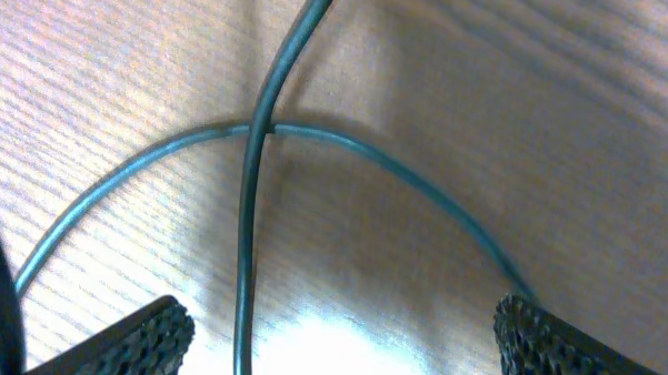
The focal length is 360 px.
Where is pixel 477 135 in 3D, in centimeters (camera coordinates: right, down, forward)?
(4.5, -1.6, 11.1)

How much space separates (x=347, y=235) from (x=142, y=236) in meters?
0.069

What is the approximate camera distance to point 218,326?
119mm

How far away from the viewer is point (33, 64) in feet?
0.414

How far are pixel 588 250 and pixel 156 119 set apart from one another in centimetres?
14.4

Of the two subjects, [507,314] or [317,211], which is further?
[317,211]

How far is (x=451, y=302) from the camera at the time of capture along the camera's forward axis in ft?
0.366

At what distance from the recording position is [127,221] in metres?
0.122

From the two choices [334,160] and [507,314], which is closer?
[507,314]

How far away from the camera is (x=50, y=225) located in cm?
12.5

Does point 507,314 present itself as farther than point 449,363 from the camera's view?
No

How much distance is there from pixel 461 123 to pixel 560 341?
0.066 metres

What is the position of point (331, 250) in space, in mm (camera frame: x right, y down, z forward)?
(-1, 20, 115)

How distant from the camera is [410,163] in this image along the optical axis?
11.3 centimetres

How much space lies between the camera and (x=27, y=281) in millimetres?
125

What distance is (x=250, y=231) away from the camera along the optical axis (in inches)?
4.61

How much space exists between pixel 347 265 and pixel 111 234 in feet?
0.264

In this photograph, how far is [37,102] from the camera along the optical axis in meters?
0.126

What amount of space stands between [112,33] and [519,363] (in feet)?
0.512

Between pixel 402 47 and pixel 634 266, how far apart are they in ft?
0.320

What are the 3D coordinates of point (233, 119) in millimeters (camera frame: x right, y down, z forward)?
(-33, -22, 119)
